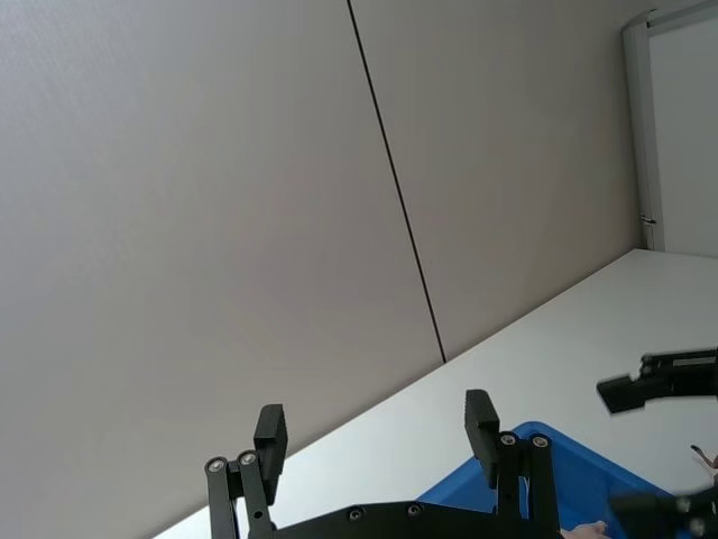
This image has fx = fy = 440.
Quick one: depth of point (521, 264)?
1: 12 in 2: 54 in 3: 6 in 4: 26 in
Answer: 4: 26 in
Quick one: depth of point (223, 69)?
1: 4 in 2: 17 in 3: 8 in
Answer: 2: 17 in
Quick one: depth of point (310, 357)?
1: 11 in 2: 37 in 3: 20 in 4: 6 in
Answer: 3: 20 in
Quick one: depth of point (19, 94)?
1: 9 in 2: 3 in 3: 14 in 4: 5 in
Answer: 3: 14 in
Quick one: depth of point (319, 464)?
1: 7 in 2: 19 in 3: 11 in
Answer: 2: 19 in
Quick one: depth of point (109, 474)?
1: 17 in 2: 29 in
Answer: 1: 17 in
